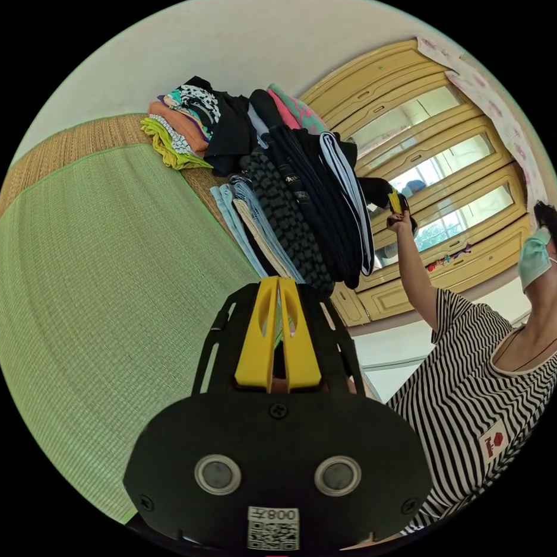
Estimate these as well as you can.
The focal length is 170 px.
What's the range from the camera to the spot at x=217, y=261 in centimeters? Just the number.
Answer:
40.3
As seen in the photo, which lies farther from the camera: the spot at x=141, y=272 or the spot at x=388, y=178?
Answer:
spot at x=388, y=178
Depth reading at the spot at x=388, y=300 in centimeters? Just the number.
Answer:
138.8
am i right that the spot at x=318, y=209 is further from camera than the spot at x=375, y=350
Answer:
no
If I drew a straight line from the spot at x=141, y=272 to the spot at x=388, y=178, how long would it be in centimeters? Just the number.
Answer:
151.5
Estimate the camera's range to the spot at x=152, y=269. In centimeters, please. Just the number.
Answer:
28.7
